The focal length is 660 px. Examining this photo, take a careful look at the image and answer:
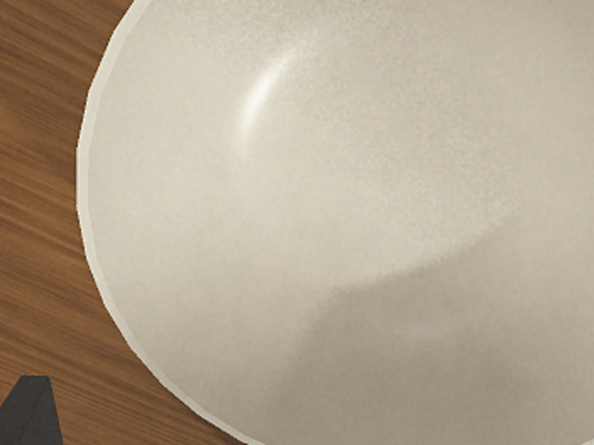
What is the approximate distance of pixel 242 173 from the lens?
0.210m

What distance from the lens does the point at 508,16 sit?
0.184 metres

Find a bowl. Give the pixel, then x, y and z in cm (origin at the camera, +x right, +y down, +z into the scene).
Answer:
[449,151], at (4.7, -2.2, 20.7)

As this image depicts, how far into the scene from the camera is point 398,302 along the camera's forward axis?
0.765ft

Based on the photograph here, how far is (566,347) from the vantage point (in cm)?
21.7

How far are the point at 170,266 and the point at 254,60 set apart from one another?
6.8 centimetres

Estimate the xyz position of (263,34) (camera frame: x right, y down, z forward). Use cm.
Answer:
(-0.9, -5.2, 18.2)

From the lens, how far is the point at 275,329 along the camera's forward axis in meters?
0.225

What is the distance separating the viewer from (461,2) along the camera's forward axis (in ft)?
0.600

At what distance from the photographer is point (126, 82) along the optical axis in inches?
6.41

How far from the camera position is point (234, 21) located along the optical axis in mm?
174

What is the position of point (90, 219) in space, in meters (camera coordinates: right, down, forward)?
(-0.055, -0.001, 0.175)
